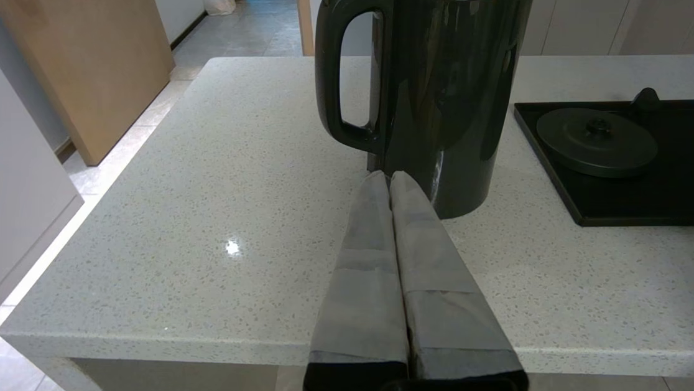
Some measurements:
* **camera depth of the spot at (129, 61):** 2.459 meters
* **the spot at (237, 90) camera depth:** 0.690 meters
* **farther from lens, the spot at (693, 155) or the spot at (556, 340):** The spot at (693, 155)
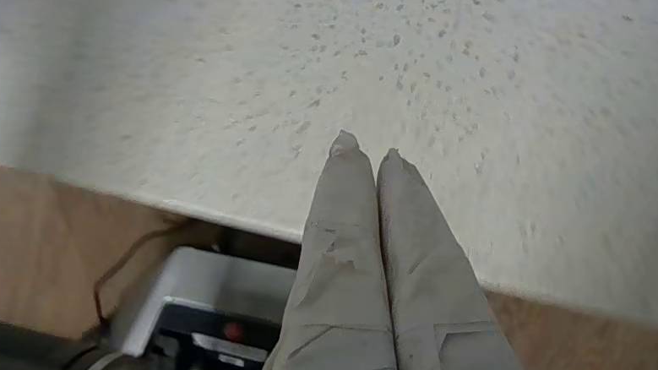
* **camera depth of the spot at (146, 188):** 0.276 meters
* **the spot at (590, 133) camera depth:** 0.225 meters
* **farther from lens, the spot at (571, 298) or the spot at (160, 133):** The spot at (160, 133)
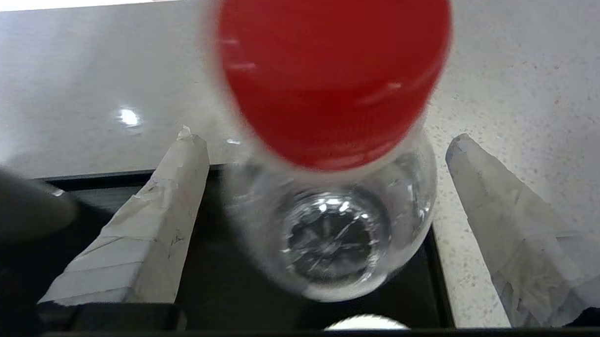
* **camera depth of the spot at (223, 99):** 0.287 meters
* **the spot at (480, 83) camera depth:** 0.269 meters
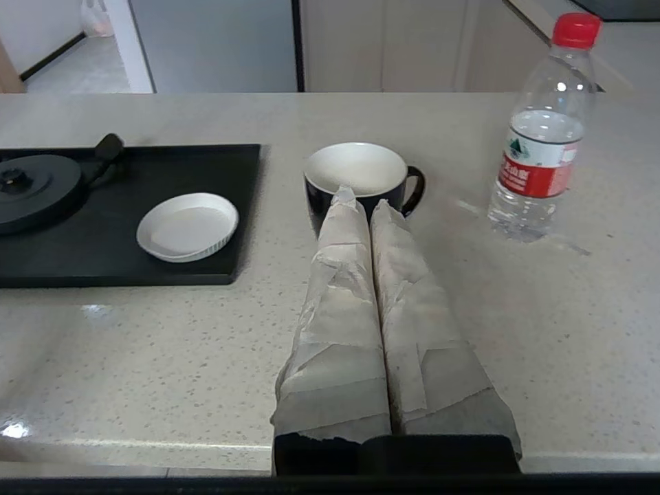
* **camera depth of the spot at (38, 71):** 3.275 meters
* **the spot at (27, 326) camera depth:** 0.383 meters
